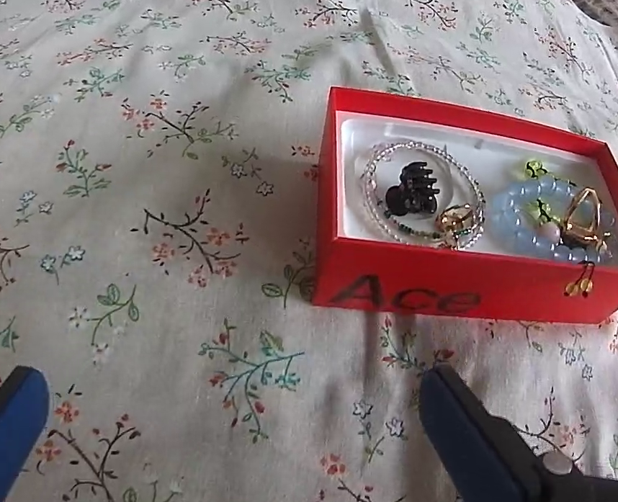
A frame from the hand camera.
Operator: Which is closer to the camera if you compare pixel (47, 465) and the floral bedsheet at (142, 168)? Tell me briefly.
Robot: Pixel (47, 465), it seems.
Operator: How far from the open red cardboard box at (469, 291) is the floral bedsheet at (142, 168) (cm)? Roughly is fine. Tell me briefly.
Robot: Estimated: 18 cm.
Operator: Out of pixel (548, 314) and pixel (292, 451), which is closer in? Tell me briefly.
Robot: pixel (292, 451)
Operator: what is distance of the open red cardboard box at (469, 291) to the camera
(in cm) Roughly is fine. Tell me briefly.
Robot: About 19 cm from the camera.
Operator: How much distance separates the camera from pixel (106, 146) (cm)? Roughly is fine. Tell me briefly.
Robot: It's 24 cm away.
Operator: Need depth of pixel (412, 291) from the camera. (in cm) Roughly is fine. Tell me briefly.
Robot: Around 19 cm.
